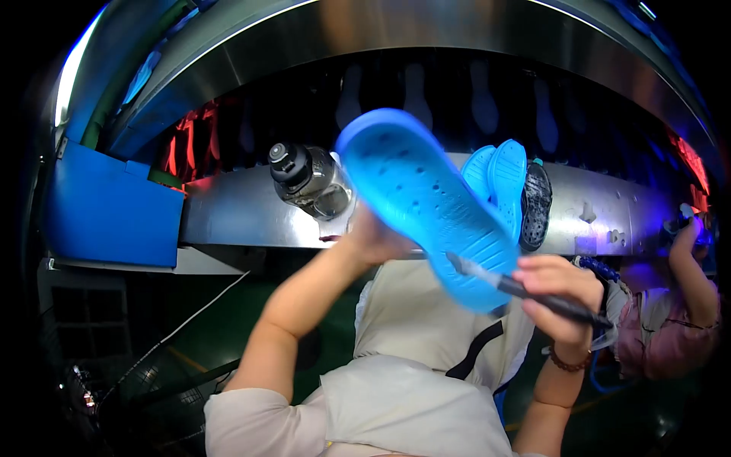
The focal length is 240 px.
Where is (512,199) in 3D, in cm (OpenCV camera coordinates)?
(29.1, -9.1, 43.9)

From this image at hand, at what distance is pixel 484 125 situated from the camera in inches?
21.41

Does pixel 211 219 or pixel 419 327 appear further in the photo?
pixel 211 219

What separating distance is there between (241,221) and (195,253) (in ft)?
1.117

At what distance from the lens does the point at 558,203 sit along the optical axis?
445 millimetres

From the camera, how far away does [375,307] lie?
485 millimetres

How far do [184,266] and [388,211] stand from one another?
87.9 cm

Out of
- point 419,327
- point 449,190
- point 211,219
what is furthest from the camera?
point 211,219

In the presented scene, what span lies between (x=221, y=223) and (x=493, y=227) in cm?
72.1

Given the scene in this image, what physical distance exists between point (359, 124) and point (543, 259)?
19.2 cm

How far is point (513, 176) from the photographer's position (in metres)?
0.440

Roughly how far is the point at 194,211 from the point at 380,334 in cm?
74.9

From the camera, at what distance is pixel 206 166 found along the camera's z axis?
2.440 ft

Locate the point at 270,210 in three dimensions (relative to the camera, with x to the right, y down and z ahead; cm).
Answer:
(-29.2, -8.5, 59.0)

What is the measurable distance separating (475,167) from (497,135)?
8.76 inches

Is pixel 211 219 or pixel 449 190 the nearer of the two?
pixel 449 190

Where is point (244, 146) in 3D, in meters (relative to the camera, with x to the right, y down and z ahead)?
(-0.465, -0.334, 0.682)

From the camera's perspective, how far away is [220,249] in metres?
0.747

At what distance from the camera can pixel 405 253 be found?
0.967 ft

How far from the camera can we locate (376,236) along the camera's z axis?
0.276 metres

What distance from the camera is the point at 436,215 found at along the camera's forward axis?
21.0cm

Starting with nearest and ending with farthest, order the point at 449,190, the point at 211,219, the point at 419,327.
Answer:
the point at 449,190, the point at 419,327, the point at 211,219
